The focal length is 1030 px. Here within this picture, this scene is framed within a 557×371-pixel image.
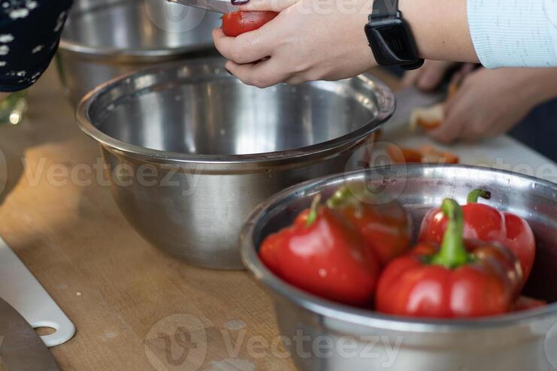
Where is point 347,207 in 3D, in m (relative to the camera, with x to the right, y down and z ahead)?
(0.06, 0.02, 0.89)

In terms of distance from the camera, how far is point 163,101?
51.5 inches

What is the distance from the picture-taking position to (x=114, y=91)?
1.26 metres

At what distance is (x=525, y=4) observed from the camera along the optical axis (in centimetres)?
98

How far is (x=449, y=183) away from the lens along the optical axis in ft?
3.32

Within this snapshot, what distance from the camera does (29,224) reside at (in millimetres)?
1249

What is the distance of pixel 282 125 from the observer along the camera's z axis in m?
1.34

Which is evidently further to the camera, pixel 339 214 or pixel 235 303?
pixel 235 303

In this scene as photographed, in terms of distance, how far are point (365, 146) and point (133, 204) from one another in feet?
0.87

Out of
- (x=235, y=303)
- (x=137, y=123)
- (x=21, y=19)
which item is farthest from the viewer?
(x=137, y=123)

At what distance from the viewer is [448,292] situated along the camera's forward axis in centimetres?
78

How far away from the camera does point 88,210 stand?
1290mm

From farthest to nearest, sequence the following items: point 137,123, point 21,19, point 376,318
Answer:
point 137,123, point 21,19, point 376,318

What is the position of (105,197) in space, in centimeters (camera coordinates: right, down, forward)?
(-22, 2, 133)

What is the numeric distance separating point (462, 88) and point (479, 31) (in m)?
0.50

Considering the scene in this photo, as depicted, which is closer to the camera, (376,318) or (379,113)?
(376,318)

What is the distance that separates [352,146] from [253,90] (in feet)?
0.85

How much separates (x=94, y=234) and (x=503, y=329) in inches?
23.9

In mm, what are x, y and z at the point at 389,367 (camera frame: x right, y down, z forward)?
(85, 140, 796)

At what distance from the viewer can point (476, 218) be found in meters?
0.93

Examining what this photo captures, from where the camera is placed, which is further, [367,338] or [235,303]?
[235,303]

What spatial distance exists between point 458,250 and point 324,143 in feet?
1.02

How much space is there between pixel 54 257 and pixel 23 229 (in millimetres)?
86
